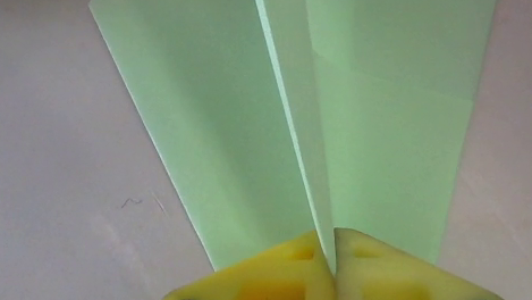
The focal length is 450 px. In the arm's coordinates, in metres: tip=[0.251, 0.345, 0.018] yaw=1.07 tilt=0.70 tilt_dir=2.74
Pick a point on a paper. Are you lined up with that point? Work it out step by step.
Paper: pixel (296, 21)
Going straight down, the gripper lands at: (336, 251)
Offset right in the image ≈ -0.010 m
Offset up in the image ≈ 0.054 m
Image right, in the arm's axes = (cos(yaw), sin(yaw)) = (cos(1.07), sin(1.07)) = (0.480, 0.877)
Image up, in the arm's axes = (-sin(yaw), cos(yaw)) = (-0.877, 0.480)
Move = offset right × image right + offset up × image up = -0.010 × (0.480, 0.877) + 0.054 × (-0.877, 0.480) = (-0.052, 0.017) m
Target = tip + move = (0.251, 0.345) + (-0.052, 0.017) = (0.199, 0.362) m
Distance to move = √((-0.052)² + 0.017²) = 0.055 m
Lined up (within 0.02 m)? 0.055 ≥ 0.02, so no
